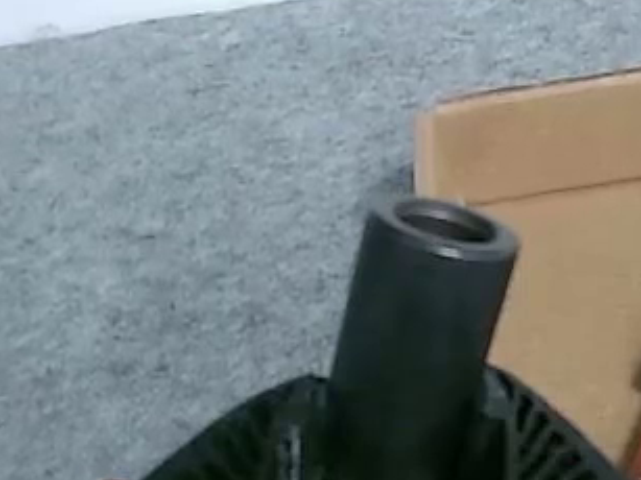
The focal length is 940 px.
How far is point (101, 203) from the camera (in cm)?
35.6
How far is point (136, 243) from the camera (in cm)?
33.4
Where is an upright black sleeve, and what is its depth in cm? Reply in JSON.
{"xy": [414, 334], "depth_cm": 11.3}
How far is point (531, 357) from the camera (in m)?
0.264
